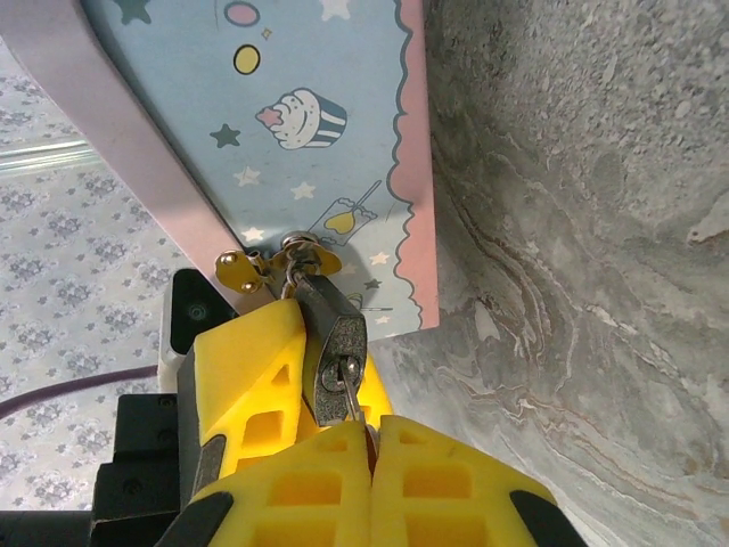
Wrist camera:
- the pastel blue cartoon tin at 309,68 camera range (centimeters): 10.0
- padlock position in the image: 338,343
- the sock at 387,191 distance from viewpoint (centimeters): Not visible.
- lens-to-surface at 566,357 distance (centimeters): 13.6
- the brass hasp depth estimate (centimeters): 13.5
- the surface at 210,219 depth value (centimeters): 12.1
